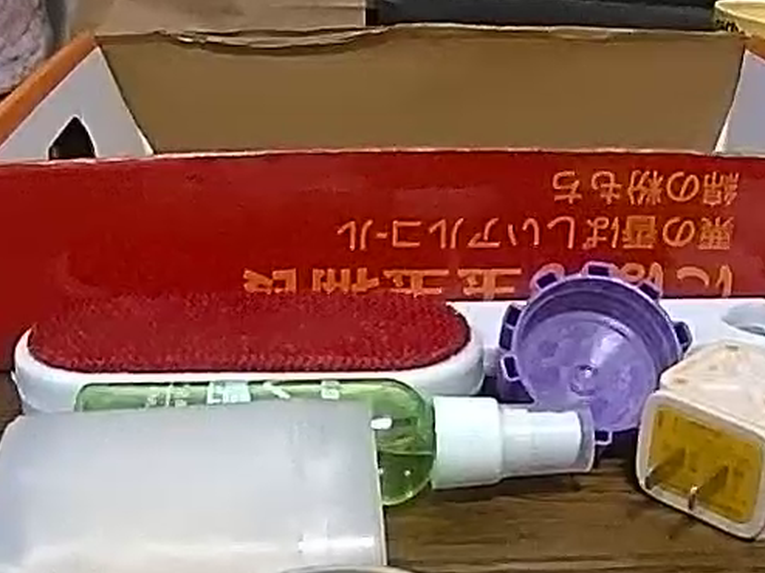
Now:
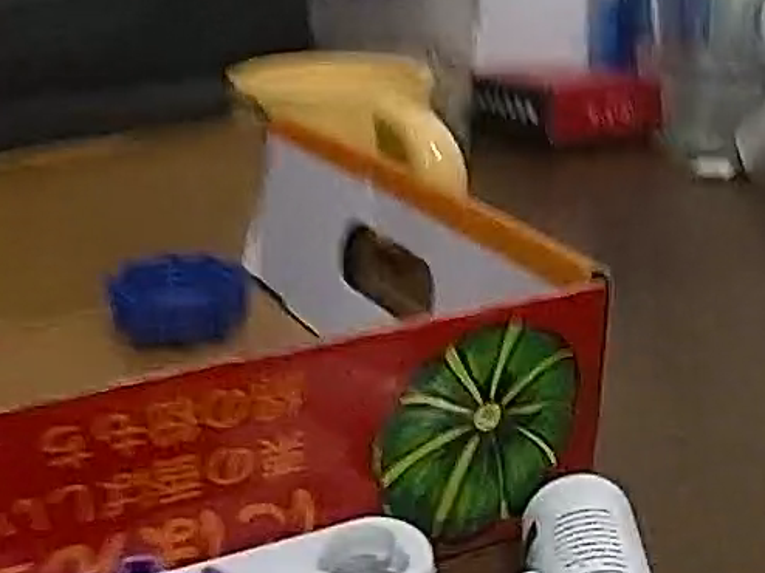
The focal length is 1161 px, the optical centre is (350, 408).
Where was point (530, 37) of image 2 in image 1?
out of view
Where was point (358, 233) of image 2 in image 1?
out of view
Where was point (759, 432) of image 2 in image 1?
out of view
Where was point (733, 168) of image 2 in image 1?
out of view
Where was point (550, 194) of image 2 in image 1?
out of view
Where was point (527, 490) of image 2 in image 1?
out of view
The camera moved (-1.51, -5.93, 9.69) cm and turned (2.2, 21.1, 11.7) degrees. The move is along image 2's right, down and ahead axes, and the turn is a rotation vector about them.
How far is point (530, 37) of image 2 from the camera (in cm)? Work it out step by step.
Match in image 1: out of view, so can't triangulate
Depth by eye ≈ 78.0 cm
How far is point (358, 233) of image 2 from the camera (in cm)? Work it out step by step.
Match in image 1: out of view, so can't triangulate
Depth by eye ≈ 41.8 cm
